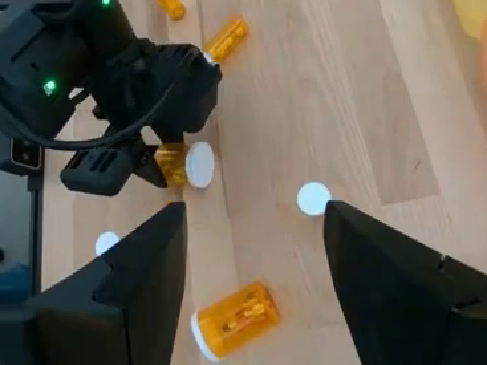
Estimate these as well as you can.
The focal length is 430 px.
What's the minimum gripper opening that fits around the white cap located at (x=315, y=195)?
25 mm
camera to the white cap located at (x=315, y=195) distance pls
333 mm
